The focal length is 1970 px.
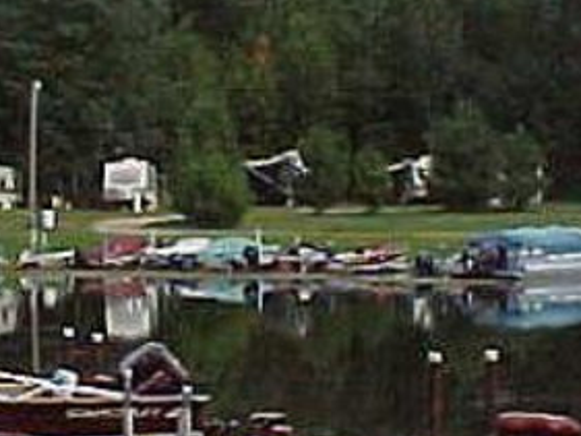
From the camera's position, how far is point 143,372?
930 inches

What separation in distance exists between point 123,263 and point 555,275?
1873cm

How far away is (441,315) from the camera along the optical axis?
188ft

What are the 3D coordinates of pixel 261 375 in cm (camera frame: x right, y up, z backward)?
(-58, -316, -3983)

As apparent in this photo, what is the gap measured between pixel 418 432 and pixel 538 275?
38151 millimetres

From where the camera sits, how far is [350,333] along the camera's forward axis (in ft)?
164

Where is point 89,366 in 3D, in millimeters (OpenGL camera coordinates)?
(-3813, -2840, -37449)

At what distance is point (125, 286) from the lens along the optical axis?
228 feet

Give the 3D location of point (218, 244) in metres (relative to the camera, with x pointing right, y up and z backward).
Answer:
(-2.88, -1.07, -78.71)

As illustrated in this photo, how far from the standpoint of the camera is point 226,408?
34.4 metres

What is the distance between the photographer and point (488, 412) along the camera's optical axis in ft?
106

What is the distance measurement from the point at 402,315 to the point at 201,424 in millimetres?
33443

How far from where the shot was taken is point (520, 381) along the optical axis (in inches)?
1542

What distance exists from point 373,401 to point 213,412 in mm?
3073

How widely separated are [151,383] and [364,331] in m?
27.6

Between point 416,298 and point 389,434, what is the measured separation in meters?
33.6

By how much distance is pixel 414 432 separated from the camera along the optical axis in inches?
1216

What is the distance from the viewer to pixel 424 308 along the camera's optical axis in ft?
195
